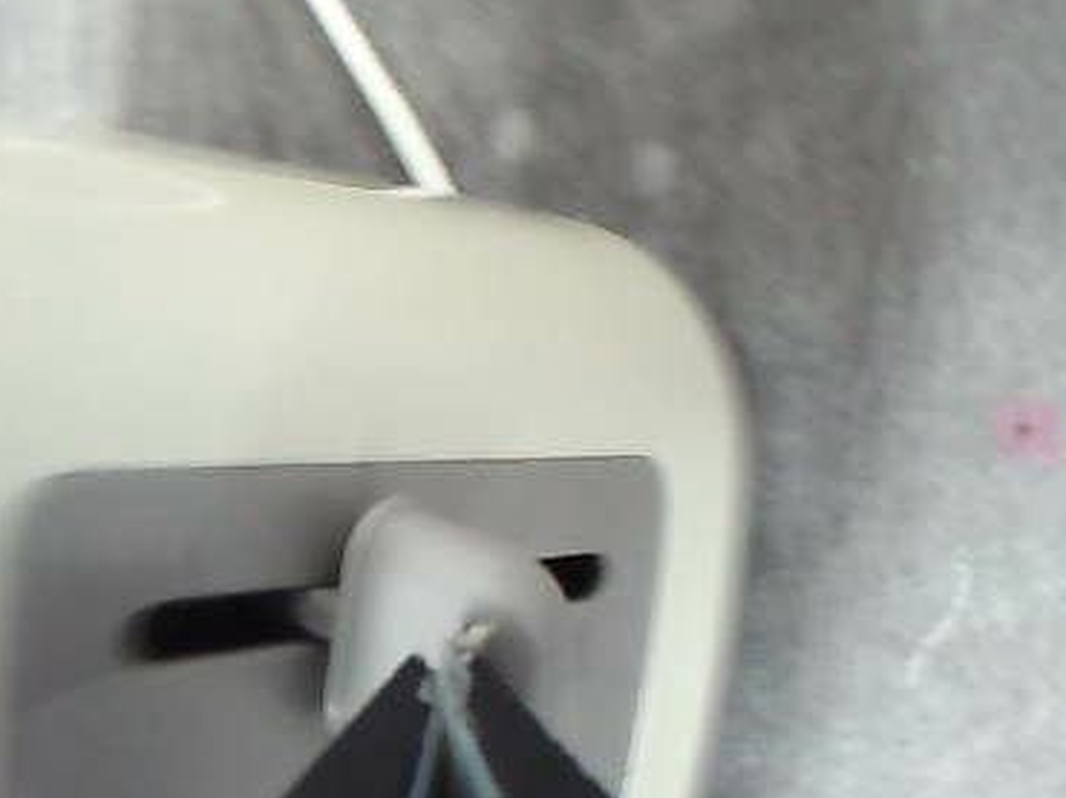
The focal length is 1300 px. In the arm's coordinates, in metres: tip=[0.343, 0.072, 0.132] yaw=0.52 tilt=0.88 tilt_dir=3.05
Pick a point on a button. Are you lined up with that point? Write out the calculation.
Button: pixel (427, 586)
Where the gripper would land, going straight down: (553, 673)
Error right in the picture ≈ -0.008 m
Error up in the picture ≈ 0.009 m
Picture right, in the arm's axes = (cos(yaw), sin(yaw)) = (cos(0.52), sin(0.52)) = (0.868, 0.497)
Picture up, in the arm's axes = (-sin(yaw), cos(yaw)) = (-0.497, 0.868)
Move = error right × picture right + error up × picture up = -0.008 × (0.868, 0.497) + 0.009 × (-0.497, 0.868) = (-0.011, 0.004) m
New position = tip + move = (0.343, 0.072) + (-0.011, 0.004) = (0.332, 0.076) m
Length of the move = √((-0.011)² + 0.004²) = 0.012 m
Lined up (within 0.02 m)? 0.012 < 0.02, so yes
